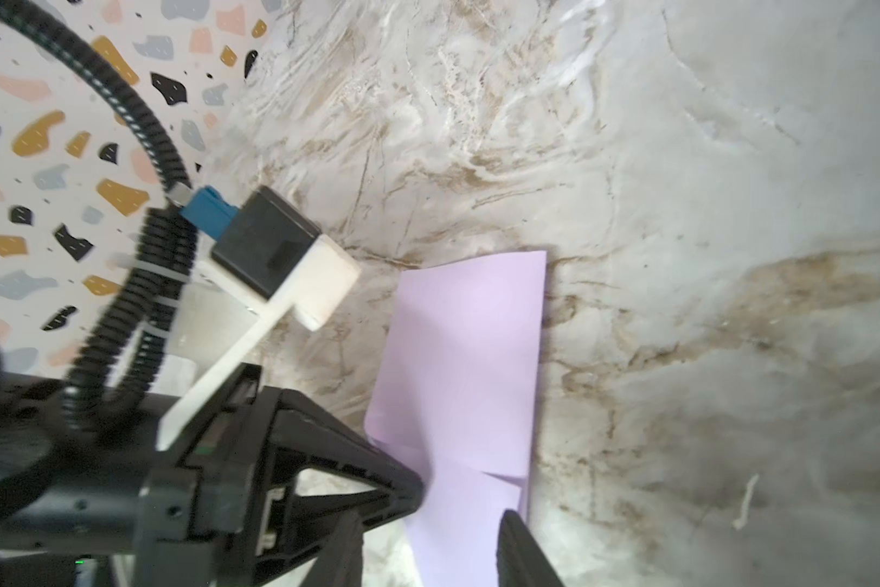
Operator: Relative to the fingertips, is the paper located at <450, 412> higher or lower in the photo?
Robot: Higher.
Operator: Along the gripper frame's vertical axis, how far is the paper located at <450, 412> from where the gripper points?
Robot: Down by 3.7 centimeters.
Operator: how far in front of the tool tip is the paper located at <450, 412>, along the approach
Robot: 8.8 centimeters.
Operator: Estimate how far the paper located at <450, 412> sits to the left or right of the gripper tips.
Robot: Right by 1.2 centimeters.
